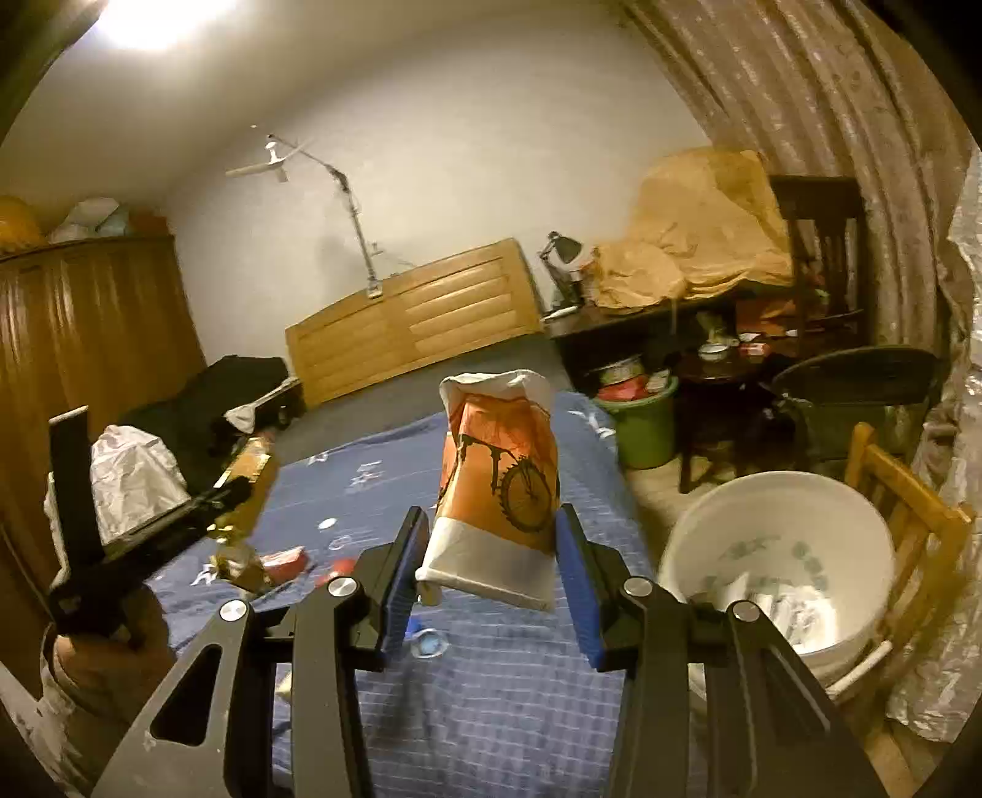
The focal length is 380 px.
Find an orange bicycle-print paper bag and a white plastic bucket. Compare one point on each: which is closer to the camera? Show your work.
Orange bicycle-print paper bag: pixel (492, 541), depth ≈ 10.8 cm
White plastic bucket: pixel (792, 527), depth ≈ 34.8 cm
Comparison: 10.8 < 34.8
Answer: orange bicycle-print paper bag
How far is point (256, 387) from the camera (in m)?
1.98
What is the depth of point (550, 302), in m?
1.98
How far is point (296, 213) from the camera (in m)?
1.89
